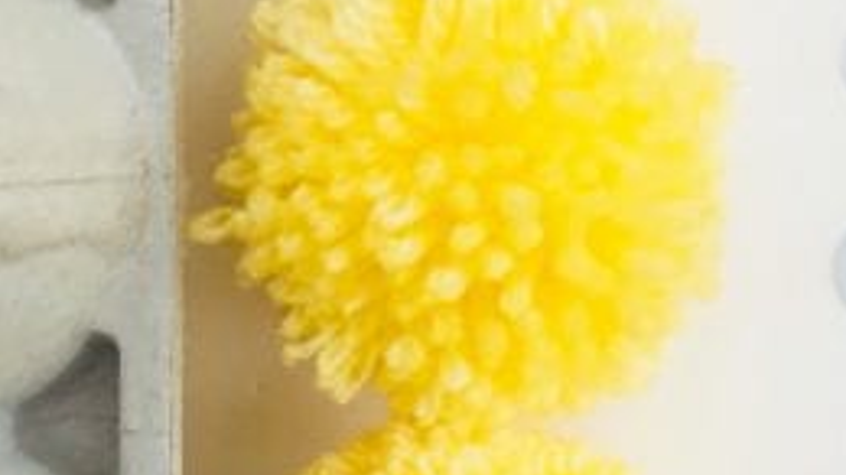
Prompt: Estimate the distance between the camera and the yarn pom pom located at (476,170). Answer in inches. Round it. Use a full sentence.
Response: The depth of the yarn pom pom located at (476,170) is 12 inches.

